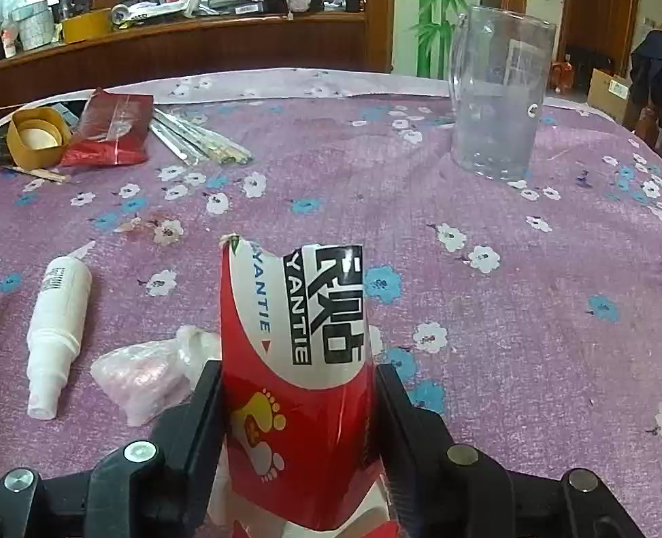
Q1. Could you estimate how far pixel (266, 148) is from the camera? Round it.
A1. about 15 inches

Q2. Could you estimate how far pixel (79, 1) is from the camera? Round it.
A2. about 26 inches

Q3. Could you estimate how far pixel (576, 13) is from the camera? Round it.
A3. about 124 inches

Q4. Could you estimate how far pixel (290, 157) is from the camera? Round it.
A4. about 14 inches

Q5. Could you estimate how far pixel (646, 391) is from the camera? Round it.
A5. about 7 inches

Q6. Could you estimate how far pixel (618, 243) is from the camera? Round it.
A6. about 11 inches

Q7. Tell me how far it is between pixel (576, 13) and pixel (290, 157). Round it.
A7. about 181 inches

